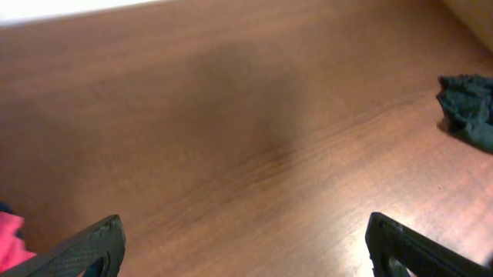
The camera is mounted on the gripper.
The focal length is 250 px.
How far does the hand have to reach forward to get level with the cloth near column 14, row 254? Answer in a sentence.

The along-axis distance from the fingertips to the cloth near column 14, row 254 works out to 93 millimetres.

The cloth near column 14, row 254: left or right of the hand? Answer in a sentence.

The cloth near column 14, row 254 lies to the gripper's left.

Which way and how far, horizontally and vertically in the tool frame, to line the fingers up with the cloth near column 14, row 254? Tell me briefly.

Go 221 millimetres left and 130 millimetres down.

